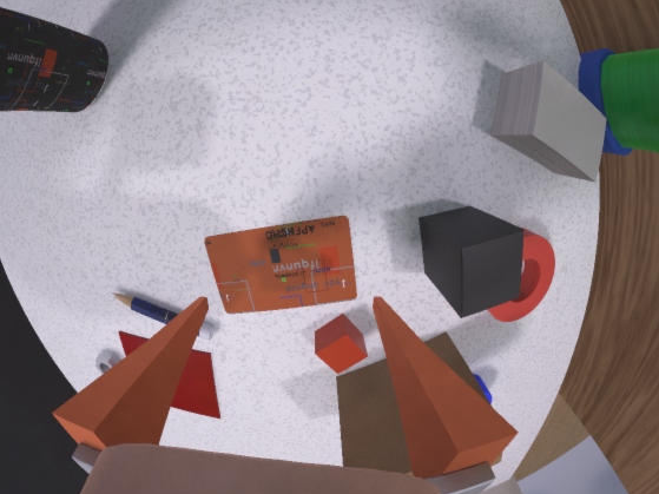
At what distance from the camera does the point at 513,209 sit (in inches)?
6.19

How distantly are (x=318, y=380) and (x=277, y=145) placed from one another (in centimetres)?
16.6

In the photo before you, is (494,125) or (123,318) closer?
(494,125)

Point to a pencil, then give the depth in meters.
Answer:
[159,313], 0.160 meters

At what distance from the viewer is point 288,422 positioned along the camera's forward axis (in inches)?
8.38

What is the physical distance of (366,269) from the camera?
6.50 inches

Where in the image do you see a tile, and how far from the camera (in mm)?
[192,381], 190 mm

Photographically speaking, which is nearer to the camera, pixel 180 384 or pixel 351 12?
pixel 351 12

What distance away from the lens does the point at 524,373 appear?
21.5 cm

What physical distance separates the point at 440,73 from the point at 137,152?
0.606 feet

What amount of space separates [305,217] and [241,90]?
0.08 m

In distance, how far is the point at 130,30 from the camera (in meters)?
0.10

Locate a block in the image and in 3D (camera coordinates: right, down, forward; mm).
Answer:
[340,344], at (7, 57, 155)

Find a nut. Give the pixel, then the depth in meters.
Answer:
(106, 359), 0.172 meters

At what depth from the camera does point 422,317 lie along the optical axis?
0.590 ft

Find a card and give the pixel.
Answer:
(284,265)

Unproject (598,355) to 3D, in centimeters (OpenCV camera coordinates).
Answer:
(56.8, 22.6, 35.6)

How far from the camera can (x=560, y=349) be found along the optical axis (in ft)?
0.69

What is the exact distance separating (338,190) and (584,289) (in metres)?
0.26

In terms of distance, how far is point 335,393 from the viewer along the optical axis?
20.1 centimetres

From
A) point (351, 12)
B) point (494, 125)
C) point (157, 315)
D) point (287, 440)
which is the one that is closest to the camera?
point (351, 12)

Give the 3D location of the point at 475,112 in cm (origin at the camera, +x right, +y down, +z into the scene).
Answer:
(8.8, -7.9, 13.6)
